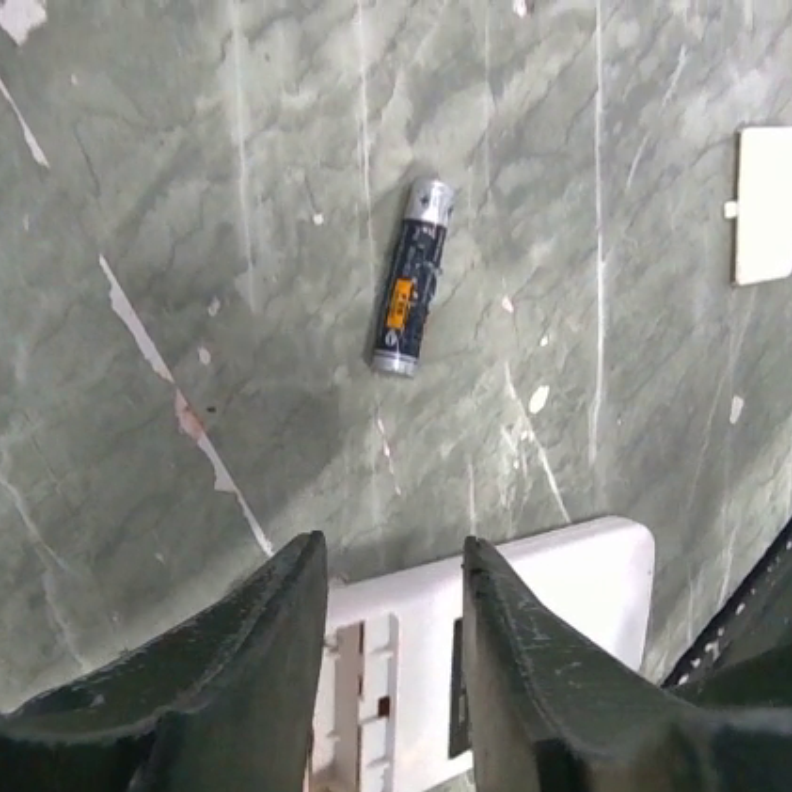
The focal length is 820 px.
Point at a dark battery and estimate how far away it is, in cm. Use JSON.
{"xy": [426, 221], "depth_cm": 17.0}
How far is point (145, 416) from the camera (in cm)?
14.8
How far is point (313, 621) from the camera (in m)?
0.129
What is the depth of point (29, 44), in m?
0.124
